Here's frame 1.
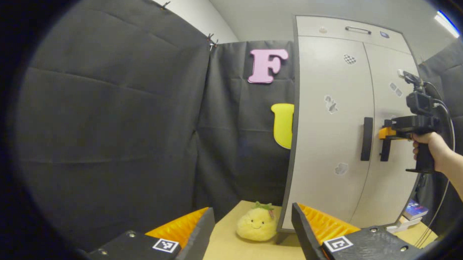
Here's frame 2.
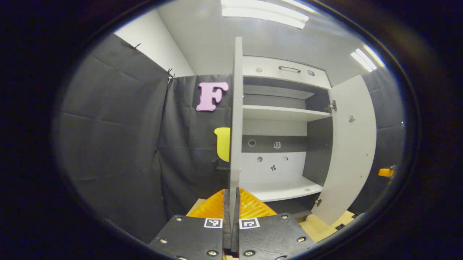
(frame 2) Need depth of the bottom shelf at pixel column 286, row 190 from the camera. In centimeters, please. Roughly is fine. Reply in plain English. It's 57 centimetres away.
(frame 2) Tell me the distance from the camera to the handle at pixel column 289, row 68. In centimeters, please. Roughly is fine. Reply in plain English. The depth is 47 centimetres.
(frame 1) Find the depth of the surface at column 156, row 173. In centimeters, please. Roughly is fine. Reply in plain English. Its depth is about 80 centimetres.
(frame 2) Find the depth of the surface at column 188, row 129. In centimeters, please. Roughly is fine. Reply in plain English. Roughly 98 centimetres from the viewpoint.
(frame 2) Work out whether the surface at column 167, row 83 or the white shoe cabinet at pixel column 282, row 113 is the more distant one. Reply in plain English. The surface at column 167, row 83 is more distant.
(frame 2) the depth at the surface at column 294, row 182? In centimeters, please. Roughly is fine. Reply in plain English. Somewhere near 65 centimetres.
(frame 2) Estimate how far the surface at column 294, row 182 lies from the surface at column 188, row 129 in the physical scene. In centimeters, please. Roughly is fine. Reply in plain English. ~99 centimetres
